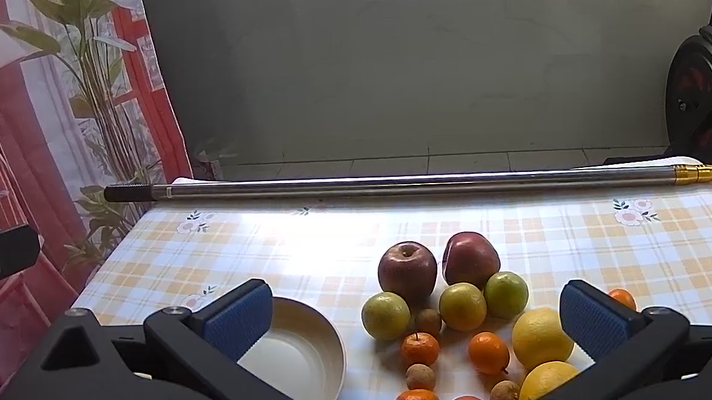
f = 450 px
Operator: I need the width of the orange @ 489,353. Report lengths in centimetres.
Robot: I'd say 3.4 centimeters.
Operator: Work out which of the orange @ 489,353 and the exercise bike @ 708,115 is closer to the camera.
Robot: The orange, I think.
Operator: Let me know the depth of the cream plate @ 300,356. Report lengths in centimetres.
Robot: Maybe 41.1 centimeters.
